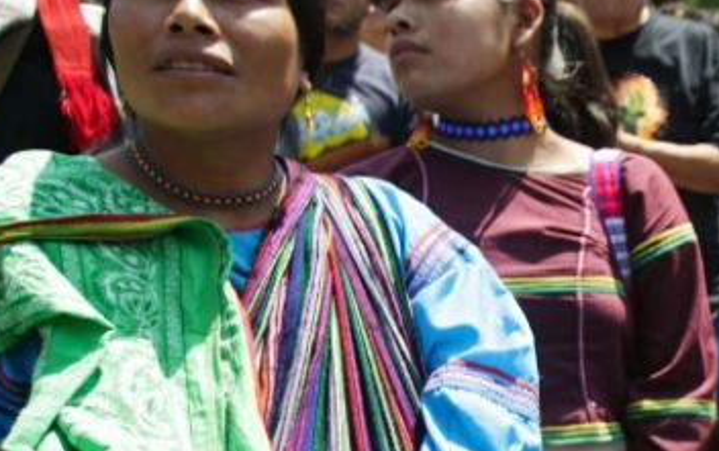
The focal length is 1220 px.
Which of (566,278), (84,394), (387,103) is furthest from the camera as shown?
(387,103)

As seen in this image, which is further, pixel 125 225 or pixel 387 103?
pixel 387 103

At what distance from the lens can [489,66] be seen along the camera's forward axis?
7.17ft

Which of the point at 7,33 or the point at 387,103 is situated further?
the point at 387,103

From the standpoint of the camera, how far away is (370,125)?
3.67m

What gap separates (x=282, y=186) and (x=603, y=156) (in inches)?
30.2

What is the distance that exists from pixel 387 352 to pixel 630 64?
2273 millimetres

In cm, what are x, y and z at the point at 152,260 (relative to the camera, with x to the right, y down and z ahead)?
(-24, 4, 143)

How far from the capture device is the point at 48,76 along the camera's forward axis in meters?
2.52

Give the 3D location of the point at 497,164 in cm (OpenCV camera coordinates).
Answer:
(25, -11, 218)

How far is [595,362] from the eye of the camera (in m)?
2.03

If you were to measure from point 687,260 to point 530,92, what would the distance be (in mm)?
443

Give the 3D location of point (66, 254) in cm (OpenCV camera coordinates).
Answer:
(-32, 3, 139)

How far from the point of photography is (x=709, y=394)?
82.2 inches

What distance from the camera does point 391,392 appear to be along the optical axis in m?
1.47

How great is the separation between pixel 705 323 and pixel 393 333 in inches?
32.8

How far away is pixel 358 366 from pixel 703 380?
0.86 meters

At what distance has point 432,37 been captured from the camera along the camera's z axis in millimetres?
2167

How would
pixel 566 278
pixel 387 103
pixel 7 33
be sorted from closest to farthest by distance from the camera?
pixel 566 278, pixel 7 33, pixel 387 103

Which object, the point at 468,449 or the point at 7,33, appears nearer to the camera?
the point at 468,449

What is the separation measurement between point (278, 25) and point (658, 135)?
2.14 m

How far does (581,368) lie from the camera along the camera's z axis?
6.63 feet

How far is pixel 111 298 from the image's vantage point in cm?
137
